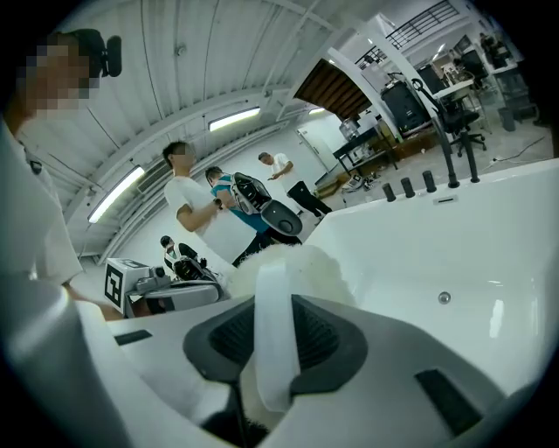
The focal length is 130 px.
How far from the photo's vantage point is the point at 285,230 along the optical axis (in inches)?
53.49

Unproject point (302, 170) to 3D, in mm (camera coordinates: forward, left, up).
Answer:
(3868, -729, 1828)

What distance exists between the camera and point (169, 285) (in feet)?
0.620

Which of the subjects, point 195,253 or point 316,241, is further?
point 195,253

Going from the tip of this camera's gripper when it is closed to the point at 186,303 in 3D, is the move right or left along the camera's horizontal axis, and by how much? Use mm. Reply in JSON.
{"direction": "left", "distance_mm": 111}

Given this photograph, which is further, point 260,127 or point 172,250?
point 260,127

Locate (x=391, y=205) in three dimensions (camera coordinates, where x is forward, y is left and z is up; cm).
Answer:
(51.4, -53.5, 11.4)

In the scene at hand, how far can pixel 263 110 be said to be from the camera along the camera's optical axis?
2553 mm

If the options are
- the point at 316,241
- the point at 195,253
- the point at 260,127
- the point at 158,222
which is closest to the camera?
the point at 316,241

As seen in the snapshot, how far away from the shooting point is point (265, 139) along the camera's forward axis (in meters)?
3.453

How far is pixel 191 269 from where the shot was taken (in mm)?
1586

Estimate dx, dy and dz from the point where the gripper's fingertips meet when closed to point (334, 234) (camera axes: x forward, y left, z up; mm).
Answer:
(787, -394, 19)

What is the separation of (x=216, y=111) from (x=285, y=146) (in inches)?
93.26

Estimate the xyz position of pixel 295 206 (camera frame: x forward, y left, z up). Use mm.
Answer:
(3605, -457, 638)

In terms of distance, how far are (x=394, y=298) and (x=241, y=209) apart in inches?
53.03

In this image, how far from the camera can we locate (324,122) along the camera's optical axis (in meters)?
4.419

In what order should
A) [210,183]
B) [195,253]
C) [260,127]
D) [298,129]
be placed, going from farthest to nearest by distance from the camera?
[298,129] > [260,127] > [195,253] > [210,183]

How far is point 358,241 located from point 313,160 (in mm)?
4138

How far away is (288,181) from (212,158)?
73.21 inches

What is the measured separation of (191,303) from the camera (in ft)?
0.456

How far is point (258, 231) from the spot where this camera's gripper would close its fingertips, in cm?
124.8

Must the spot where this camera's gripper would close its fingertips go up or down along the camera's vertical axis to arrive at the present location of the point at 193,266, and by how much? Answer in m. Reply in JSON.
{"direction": "down", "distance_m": 0.456}

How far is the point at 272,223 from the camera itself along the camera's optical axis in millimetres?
1296

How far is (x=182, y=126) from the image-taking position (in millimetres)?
1560

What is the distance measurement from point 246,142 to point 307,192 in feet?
7.365

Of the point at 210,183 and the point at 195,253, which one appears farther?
the point at 195,253

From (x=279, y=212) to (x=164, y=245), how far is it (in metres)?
1.767
